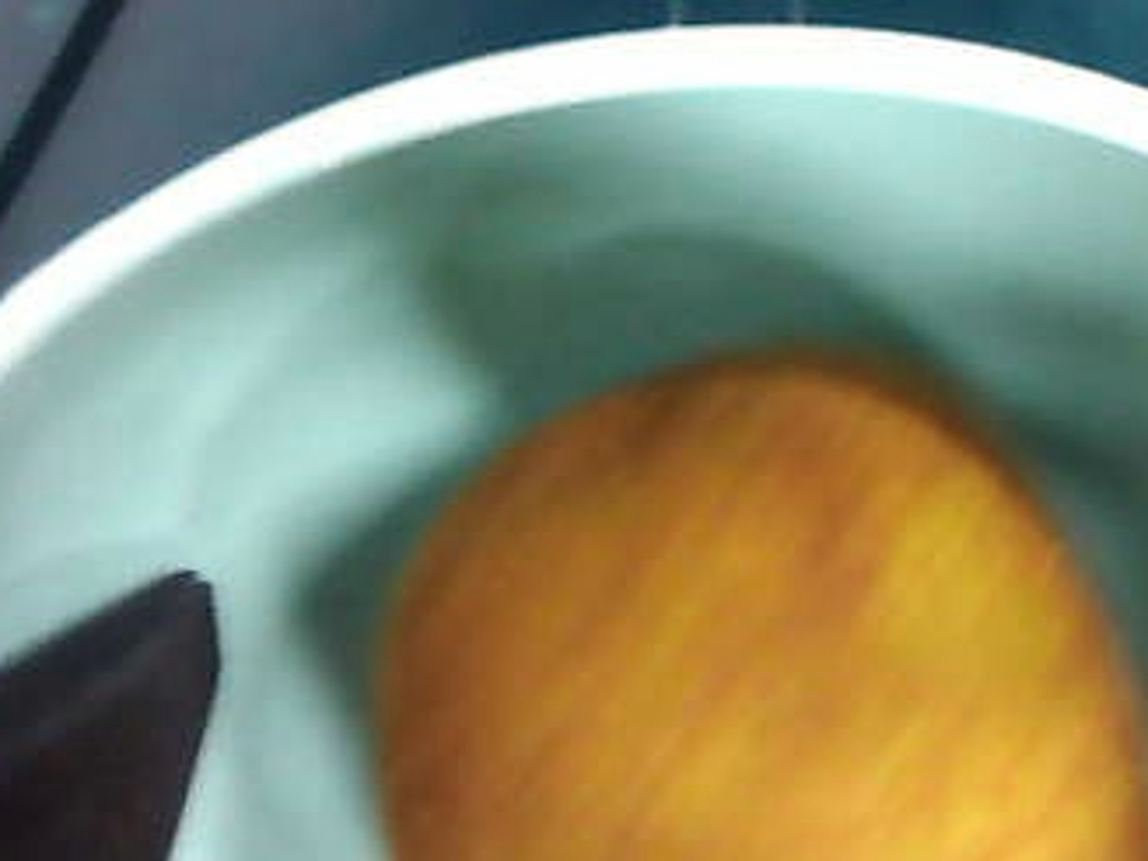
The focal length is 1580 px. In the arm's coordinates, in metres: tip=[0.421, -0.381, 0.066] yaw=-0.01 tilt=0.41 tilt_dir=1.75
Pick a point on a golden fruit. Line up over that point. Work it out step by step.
Golden fruit: at (775, 729)
Spot straight below the gripper: (777, 607)
Offset right in the image ≈ 0.001 m
Offset up in the image ≈ -0.005 m
Image right, in the arm's axes = (cos(yaw), sin(yaw)) = (cos(-0.01), sin(-0.01)) = (1.000, -0.010)
Image up, in the arm's axes = (-sin(yaw), cos(yaw)) = (0.010, 1.000)
Move = offset right * image right + offset up * image up = 0.001 * (1.000, -0.010) + (-0.005) * (0.010, 1.000) = (0.001, -0.005) m
New position = tip + move = (0.421, -0.381) + (0.001, -0.005) = (0.422, -0.386) m
Length of the move = sqrt(0.001^2 + (-0.005)^2) = 0.005 m
Already lined up (within 0.02 m)? 0.005 < 0.02, so yes
